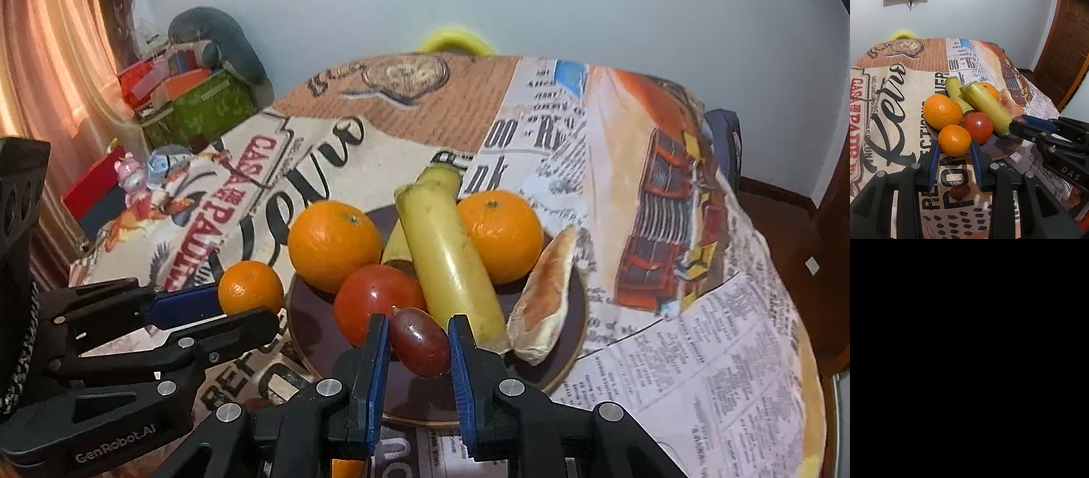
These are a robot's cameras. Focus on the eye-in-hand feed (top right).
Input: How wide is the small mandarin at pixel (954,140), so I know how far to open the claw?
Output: Approximately 35 mm.
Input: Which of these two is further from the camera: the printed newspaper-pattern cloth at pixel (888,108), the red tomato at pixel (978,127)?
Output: The printed newspaper-pattern cloth.
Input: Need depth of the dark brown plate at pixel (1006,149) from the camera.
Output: Approximately 169 mm.
